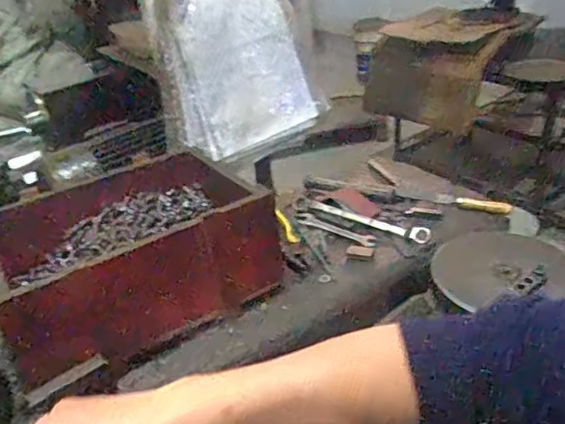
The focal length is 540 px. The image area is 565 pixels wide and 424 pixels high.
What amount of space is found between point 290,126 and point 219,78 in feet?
0.531

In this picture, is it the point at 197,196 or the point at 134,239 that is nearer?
the point at 134,239

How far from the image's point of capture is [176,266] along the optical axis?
765 mm

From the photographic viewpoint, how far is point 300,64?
3.348ft

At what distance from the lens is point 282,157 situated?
104.9 cm

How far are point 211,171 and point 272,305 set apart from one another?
12.16 inches

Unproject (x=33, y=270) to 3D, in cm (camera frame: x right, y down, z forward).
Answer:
(-35.5, 8.4, 77.3)

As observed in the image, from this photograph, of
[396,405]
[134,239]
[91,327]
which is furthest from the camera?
[134,239]

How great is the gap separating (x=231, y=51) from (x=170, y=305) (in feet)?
1.499

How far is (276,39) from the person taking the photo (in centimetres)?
97.3

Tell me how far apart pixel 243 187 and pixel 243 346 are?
0.357m

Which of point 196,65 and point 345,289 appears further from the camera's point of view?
point 196,65

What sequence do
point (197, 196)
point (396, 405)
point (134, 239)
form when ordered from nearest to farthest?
1. point (396, 405)
2. point (134, 239)
3. point (197, 196)

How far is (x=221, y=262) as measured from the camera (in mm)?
794

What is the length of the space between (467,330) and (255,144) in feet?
1.683

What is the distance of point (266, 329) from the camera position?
76.1 cm

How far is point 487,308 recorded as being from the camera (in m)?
0.668

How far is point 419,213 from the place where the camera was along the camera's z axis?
2.965 ft

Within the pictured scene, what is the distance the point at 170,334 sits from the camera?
0.730 m

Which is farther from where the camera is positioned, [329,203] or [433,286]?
[329,203]

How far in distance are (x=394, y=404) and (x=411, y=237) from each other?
52.4 cm

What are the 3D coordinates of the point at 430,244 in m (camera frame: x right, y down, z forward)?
(0.228, 0.051, 0.835)

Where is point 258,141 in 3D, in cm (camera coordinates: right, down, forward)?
(-4.5, -13.1, 100.5)
